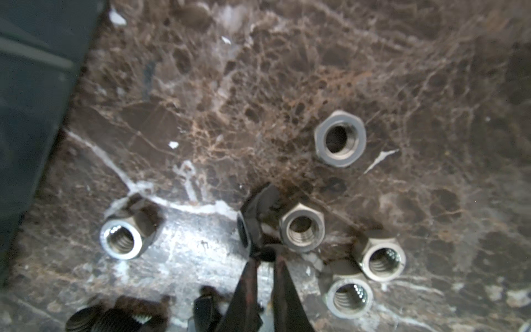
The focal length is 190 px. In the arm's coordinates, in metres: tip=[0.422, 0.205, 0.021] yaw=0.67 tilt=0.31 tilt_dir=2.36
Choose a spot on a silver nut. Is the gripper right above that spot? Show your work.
Silver nut: pixel (340, 135)
Where the gripper would land: (266, 264)
Error right in the picture ≈ 0.035 m
Error up in the picture ≈ 0.064 m
Picture right, in the arm's axes = (cos(yaw), sin(yaw)) = (cos(0.67), sin(0.67)) = (0.784, 0.621)
Picture up, in the arm's axes = (-sin(yaw), cos(yaw)) = (-0.621, 0.784)
Move = error right × picture right + error up × picture up = 0.035 × (0.784, 0.621) + 0.064 × (-0.621, 0.784) = (-0.012, 0.072) m
Target = tip + move = (0.422, 0.205) + (-0.012, 0.072) = (0.410, 0.277) m
Distance to move = √((-0.012)² + 0.072²) = 0.073 m
Lined up (within 0.02 m)? 0.073 ≥ 0.02, so no
